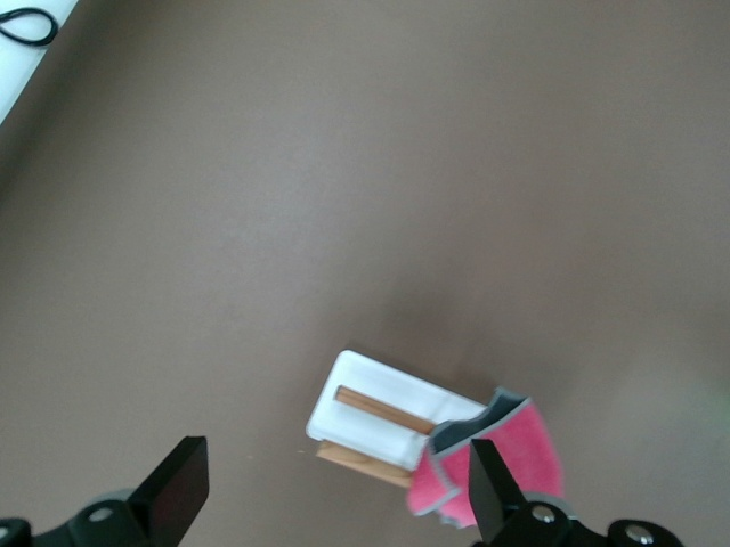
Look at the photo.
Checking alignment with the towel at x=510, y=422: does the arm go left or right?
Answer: right
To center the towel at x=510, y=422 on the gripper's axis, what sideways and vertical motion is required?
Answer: right: 147 millimeters, down: 100 millimeters
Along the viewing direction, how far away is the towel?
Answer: 426 millimeters
